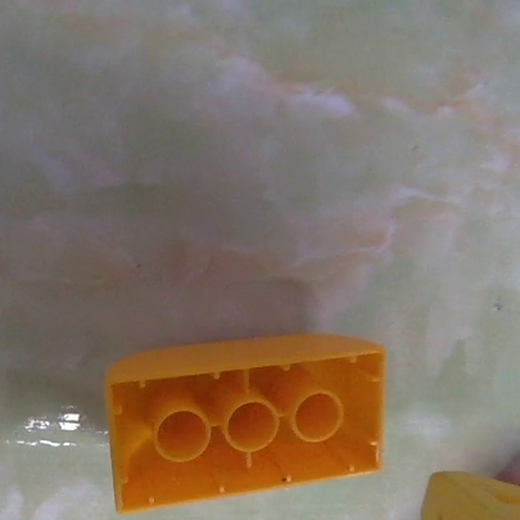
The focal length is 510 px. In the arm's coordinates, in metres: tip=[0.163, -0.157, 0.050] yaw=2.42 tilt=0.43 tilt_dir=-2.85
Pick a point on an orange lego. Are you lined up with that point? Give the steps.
Orange lego: pixel (213, 420)
Going straight down, the gripper lands at: (175, 426)
Gap right in the picture ≈ 0.009 m
Gap up in the picture ≈ 0.000 m
Picture right, in the arm's axes = (cos(yaw), sin(yaw)) = (cos(2.42), sin(2.42)) = (-0.751, 0.661)
Picture up, in the arm's axes = (-sin(yaw), cos(yaw)) = (-0.661, -0.751)
Move = gap right * picture right + gap up * picture up = 0.009 * (-0.751, 0.661) + 0.000 * (-0.661, -0.751) = (-0.007, 0.006) m
New position = tip + move = (0.163, -0.157) + (-0.007, 0.006) = (0.156, -0.151) m
Length of the move = sqrt((-0.007)^2 + 0.006^2) = 0.009 m
Lined up (within 0.02 m)? 0.009 < 0.02, so yes
